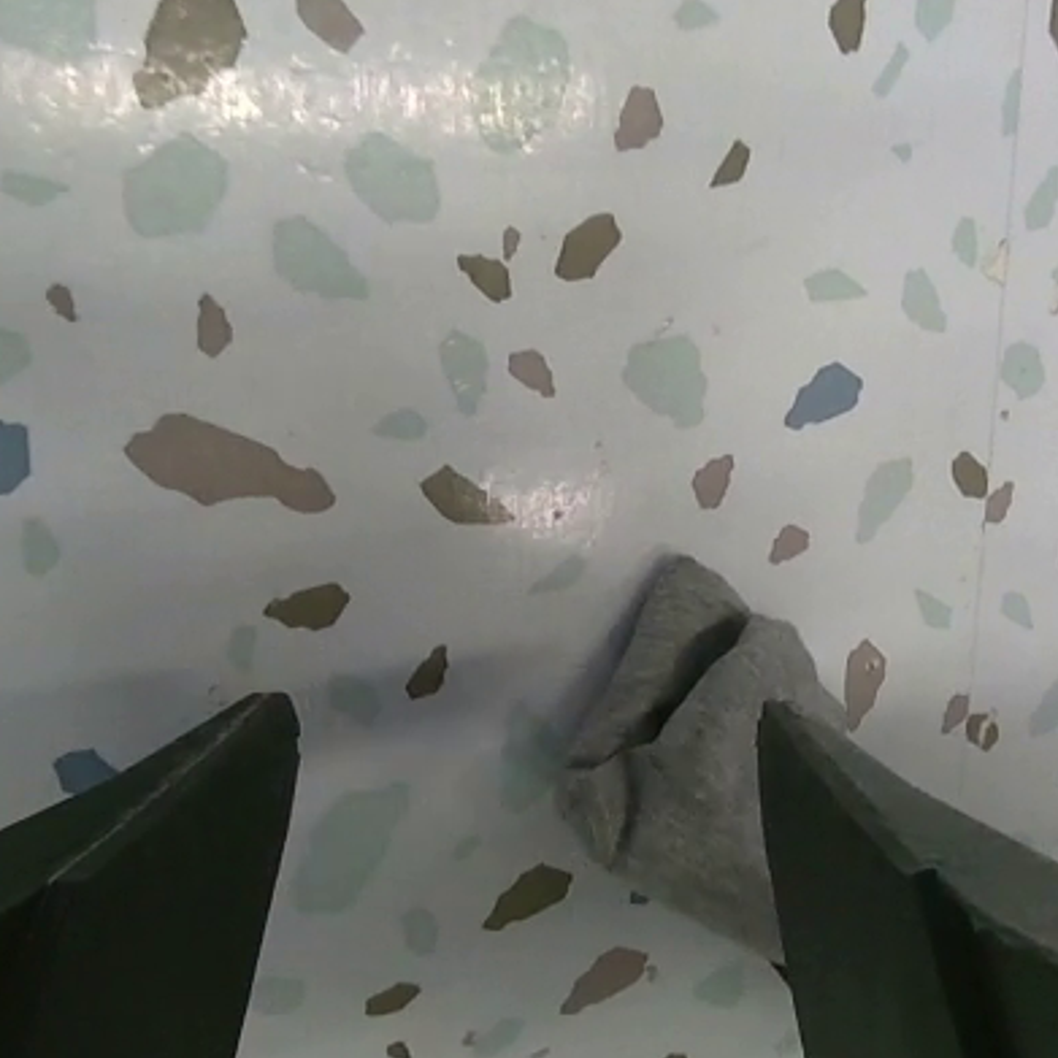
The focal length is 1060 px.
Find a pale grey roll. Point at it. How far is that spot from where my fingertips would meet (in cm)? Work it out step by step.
Where the fingertips would meet: pixel (524, 721), depth: about 14.8 cm
Pale grey roll: pixel (658, 788), depth: about 18.2 cm
Forward = object depth - fingertip depth = 18.2 - 14.8 = 3.4 cm
Right of the fingertips: about 2.1 cm
Down from the fingertips: about 1.7 cm
Straight-line distance = sqrt(forward^2 + right^2 + down^2) = sqrt(3.4^2 + 2.1^2 + 1.7^2) = 4.3 cm
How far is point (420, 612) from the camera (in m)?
0.180
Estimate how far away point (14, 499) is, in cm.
14.6
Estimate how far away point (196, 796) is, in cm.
10.9
